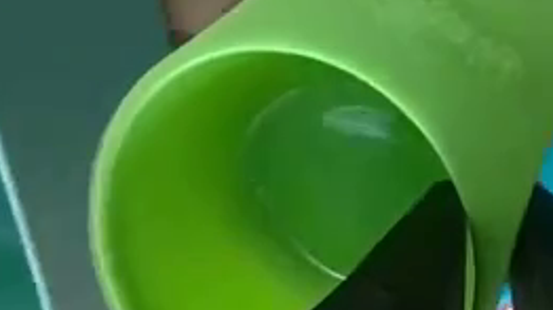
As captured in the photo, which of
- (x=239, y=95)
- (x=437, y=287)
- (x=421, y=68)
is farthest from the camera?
(x=239, y=95)

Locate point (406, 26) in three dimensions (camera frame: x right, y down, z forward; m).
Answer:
(0.017, -0.017, 0.090)

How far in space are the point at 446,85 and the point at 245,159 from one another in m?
0.055

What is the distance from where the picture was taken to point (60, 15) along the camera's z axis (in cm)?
16.8

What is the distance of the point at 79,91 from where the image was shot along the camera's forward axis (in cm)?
17.5

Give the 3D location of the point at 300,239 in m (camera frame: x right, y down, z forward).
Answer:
(0.005, 0.017, 0.139)

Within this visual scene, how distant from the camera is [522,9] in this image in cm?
9.2

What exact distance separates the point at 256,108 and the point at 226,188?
17 mm

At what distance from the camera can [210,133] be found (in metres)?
0.127

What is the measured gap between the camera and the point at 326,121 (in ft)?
0.419

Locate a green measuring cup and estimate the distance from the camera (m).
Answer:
[296, 173], 0.135 m

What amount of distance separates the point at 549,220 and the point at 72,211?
0.398 feet

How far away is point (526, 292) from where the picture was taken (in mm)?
85

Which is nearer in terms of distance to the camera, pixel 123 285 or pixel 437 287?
pixel 437 287

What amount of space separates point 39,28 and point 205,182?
0.060 m

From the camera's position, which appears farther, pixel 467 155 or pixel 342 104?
pixel 342 104

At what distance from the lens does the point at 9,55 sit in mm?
155

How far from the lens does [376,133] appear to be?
125 millimetres
